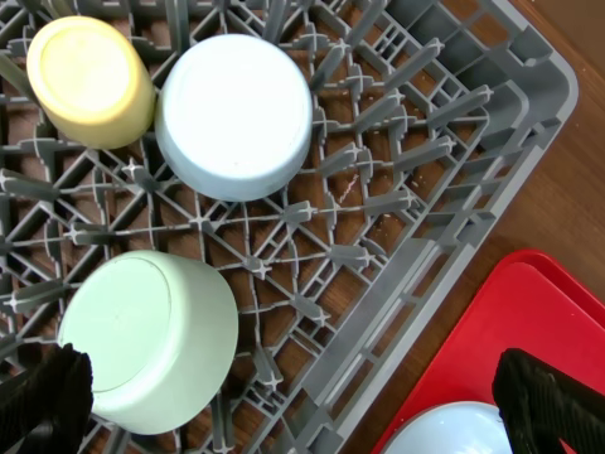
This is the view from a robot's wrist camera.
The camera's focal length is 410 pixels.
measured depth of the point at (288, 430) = 32 centimeters
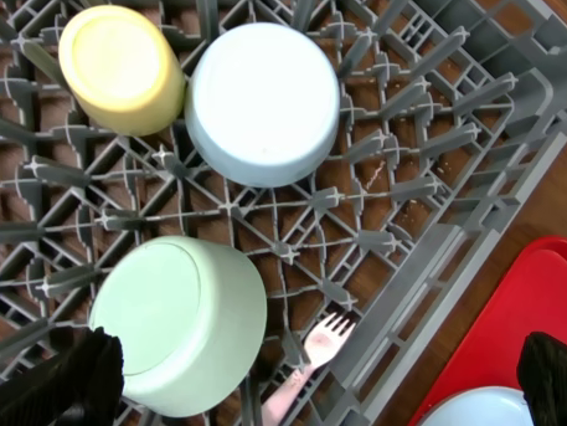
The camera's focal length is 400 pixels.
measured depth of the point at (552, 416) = 8 centimeters
